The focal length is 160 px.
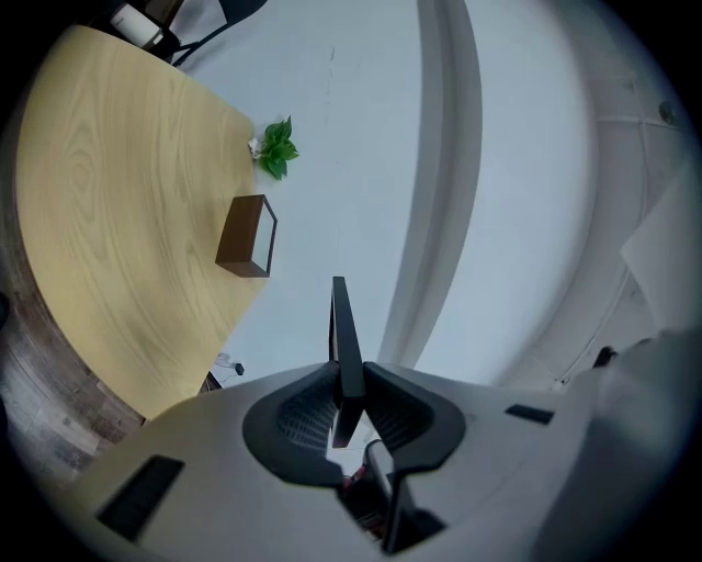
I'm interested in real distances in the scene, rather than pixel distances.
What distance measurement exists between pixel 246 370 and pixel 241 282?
88.7 centimetres

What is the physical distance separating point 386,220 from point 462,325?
2.270ft

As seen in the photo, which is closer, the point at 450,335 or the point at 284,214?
the point at 284,214

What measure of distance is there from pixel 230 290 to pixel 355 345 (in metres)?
0.48

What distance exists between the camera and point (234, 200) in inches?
15.78

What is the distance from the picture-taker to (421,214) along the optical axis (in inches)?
26.52

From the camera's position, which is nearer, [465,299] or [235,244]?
[235,244]

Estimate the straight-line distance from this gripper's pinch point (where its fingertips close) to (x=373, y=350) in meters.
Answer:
1.01

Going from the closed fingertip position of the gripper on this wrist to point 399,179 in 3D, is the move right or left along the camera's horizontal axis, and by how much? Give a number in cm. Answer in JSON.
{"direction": "right", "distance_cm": 19.0}

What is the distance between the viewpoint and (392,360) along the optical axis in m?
1.12

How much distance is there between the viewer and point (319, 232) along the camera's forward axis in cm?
65.5

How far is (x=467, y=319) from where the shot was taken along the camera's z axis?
2.558 feet

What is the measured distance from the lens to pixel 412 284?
837mm

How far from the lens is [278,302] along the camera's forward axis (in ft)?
2.54

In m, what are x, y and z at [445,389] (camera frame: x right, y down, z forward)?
(0.044, 0.051, 0.064)

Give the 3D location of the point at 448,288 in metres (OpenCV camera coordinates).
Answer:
(0.423, 0.029, 0.662)

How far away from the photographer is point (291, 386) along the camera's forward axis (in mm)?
68

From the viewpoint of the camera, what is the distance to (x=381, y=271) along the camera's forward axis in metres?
0.78

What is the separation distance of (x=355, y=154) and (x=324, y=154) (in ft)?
0.39

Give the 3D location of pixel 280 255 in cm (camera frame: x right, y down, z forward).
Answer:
(-30.3, -11.2, 67.3)

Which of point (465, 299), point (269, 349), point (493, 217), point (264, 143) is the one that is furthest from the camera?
point (269, 349)

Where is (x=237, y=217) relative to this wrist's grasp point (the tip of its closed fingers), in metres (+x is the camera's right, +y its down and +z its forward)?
(-0.319, -0.228, 0.276)

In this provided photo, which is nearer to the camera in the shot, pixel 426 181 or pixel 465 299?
pixel 426 181

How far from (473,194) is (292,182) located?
0.67 m

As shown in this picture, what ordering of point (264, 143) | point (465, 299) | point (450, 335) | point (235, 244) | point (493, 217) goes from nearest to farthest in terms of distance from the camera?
point (235, 244)
point (264, 143)
point (493, 217)
point (465, 299)
point (450, 335)

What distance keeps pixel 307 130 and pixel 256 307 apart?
820mm

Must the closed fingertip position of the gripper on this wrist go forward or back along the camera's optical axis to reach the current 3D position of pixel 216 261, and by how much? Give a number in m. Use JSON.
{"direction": "forward", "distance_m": 0.245}
